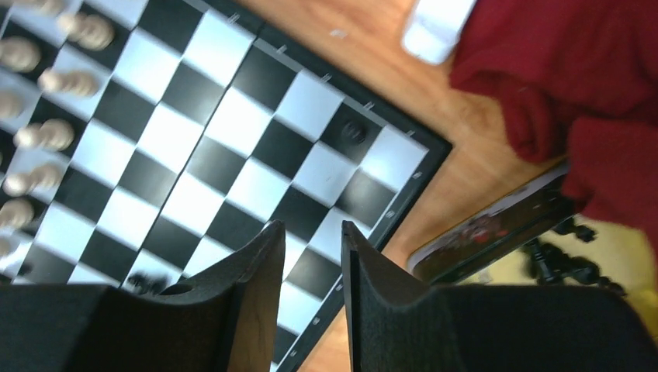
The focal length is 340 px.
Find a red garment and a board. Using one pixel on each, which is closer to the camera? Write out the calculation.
Red garment: pixel (555, 56), depth ≈ 16.9 cm
Board: pixel (233, 137), depth ≈ 21.2 cm
Compare the depths: 16.9 < 21.2
Answer: red garment
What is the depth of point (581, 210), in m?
0.180
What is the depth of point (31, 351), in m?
0.029
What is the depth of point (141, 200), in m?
0.219
